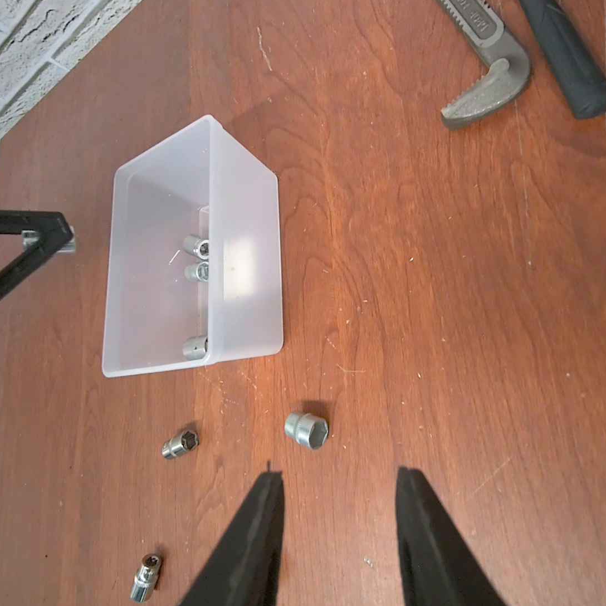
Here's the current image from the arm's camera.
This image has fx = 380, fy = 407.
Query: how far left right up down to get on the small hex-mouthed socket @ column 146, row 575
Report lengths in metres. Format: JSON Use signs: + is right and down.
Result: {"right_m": -0.153, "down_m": 0.232}
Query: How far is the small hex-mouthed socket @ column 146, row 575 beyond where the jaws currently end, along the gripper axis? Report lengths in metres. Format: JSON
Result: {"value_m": 0.101}
